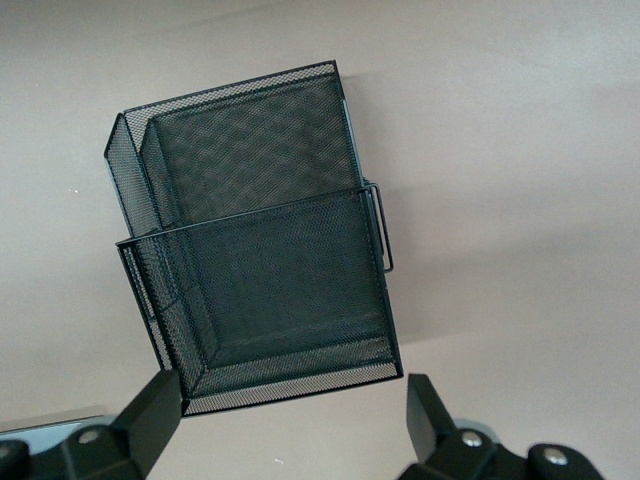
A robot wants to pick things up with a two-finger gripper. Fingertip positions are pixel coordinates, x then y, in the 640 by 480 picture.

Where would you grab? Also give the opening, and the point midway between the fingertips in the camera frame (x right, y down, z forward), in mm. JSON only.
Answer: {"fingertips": [[263, 187], [274, 226]], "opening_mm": 41, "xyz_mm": [-55, -36, 399]}

